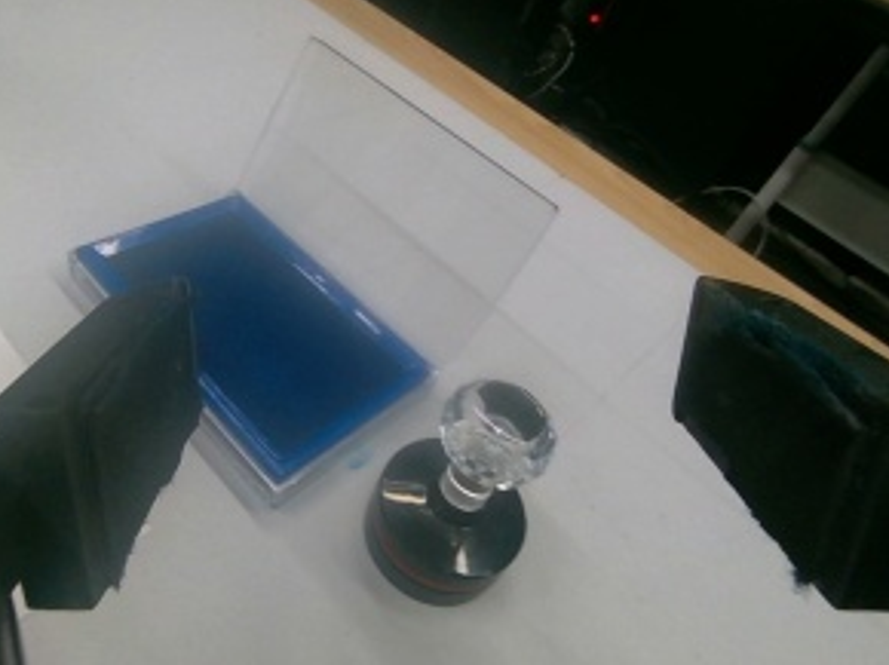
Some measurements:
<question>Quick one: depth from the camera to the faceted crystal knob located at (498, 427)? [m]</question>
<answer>0.189 metres</answer>
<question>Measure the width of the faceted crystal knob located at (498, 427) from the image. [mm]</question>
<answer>32 millimetres</answer>
